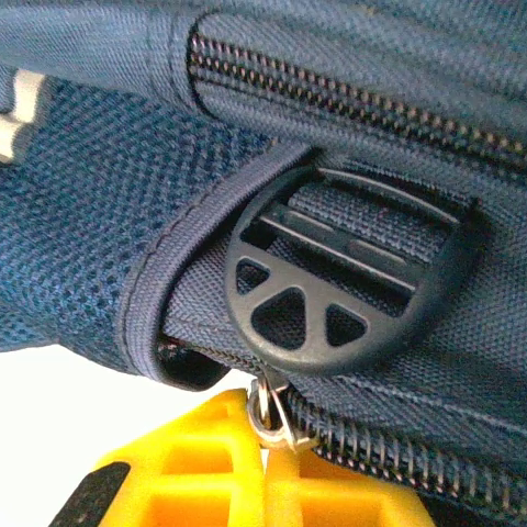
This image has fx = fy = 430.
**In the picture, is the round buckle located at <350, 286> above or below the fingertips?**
above

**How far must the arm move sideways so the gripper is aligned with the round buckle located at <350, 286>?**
1.3 cm right

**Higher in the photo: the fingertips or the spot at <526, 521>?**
the fingertips

